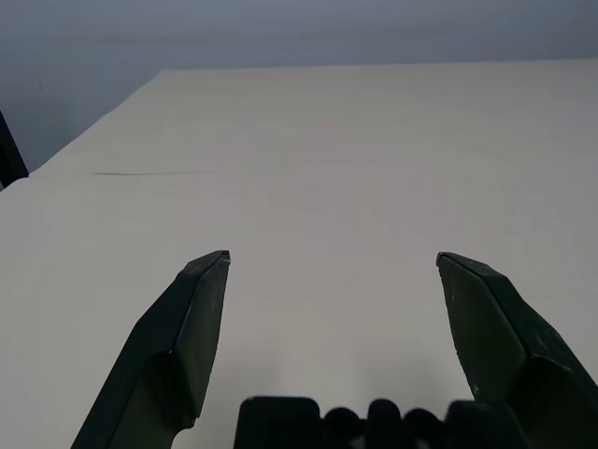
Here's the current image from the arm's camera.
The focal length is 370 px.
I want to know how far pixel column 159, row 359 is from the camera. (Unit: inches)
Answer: 2.9 inches.
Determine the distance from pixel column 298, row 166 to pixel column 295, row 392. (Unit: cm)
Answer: 25.3 centimeters.
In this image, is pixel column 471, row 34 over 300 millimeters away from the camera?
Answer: Yes.
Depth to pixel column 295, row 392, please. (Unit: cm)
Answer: 17.0 centimeters.
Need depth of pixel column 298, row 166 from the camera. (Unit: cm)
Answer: 37.9 centimeters.
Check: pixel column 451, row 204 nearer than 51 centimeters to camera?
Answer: Yes.
